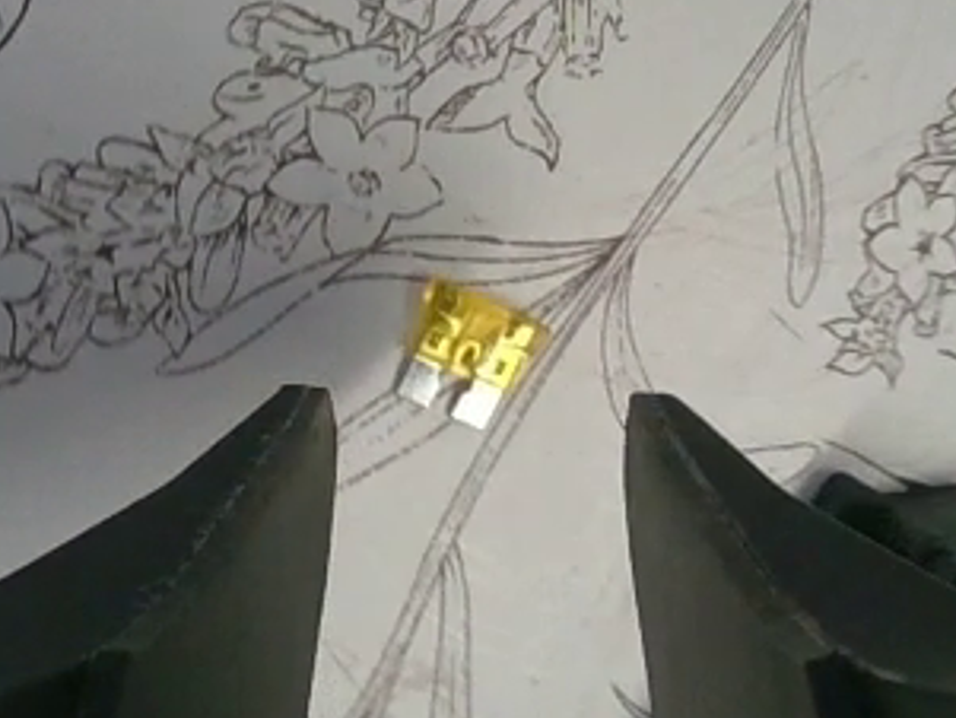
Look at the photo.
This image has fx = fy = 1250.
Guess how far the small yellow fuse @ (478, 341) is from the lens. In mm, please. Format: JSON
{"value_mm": 184}
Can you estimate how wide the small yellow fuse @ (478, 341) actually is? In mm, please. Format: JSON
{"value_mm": 17}
